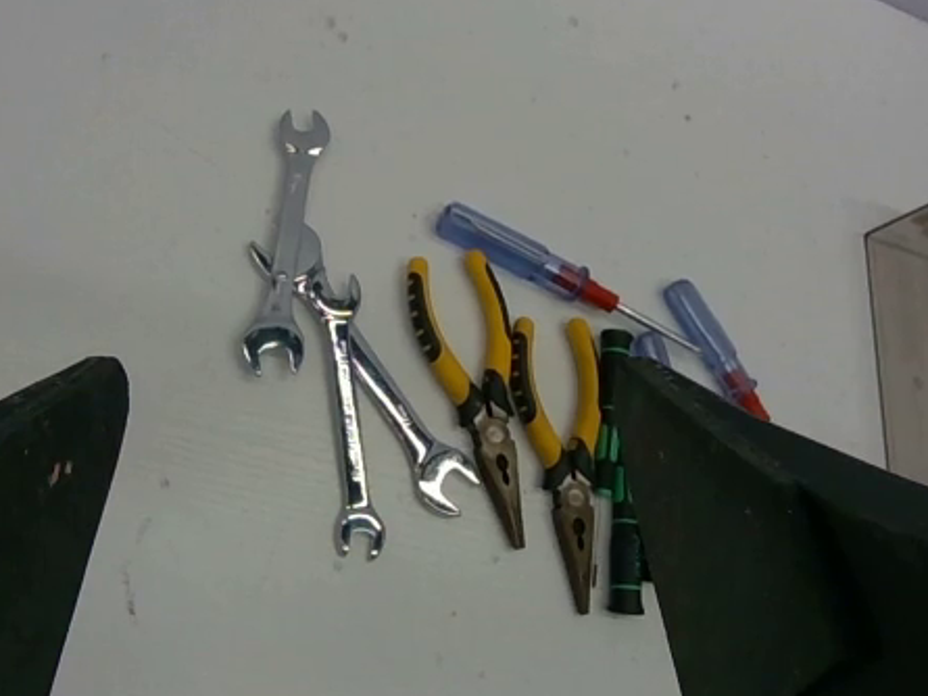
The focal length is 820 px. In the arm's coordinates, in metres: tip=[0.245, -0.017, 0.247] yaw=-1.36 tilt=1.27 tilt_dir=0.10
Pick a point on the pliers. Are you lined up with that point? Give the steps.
Pliers: at (480, 403)
Spot straight below the gripper: (198, 505)
Offset right in the picture ≈ 0.142 m
Offset up in the picture ≈ 0.058 m
Picture right, in the arm's axes = (cos(yaw), sin(yaw)) = (cos(-1.36), sin(-1.36)) = (0.209, -0.978)
Picture up, in the arm's axes = (-sin(yaw), cos(yaw)) = (0.978, 0.209)
Move = offset right · picture right + offset up · picture up = 0.142 · (0.209, -0.978) + 0.058 · (0.978, 0.209) = (0.086, -0.127) m
Goal = tip + move = (0.245, -0.017) + (0.086, -0.127) = (0.331, -0.144) m
Distance to move = √(0.086² + (-0.127)²) = 0.153 m
Lined up (within 0.02 m)? 0.153 ≥ 0.02, so no
